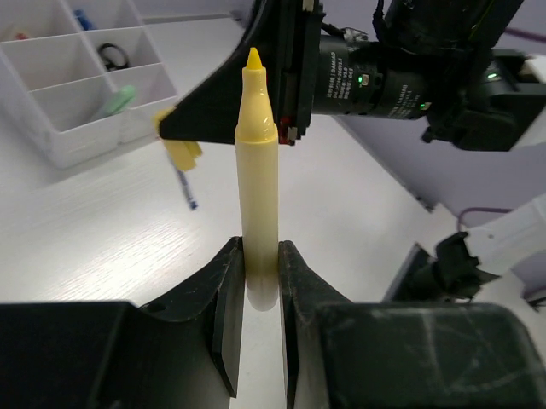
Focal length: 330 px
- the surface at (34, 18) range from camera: 39.9 cm
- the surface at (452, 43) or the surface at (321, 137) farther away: the surface at (321, 137)
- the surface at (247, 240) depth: 12.9 cm
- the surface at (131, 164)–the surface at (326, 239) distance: 33.1 cm
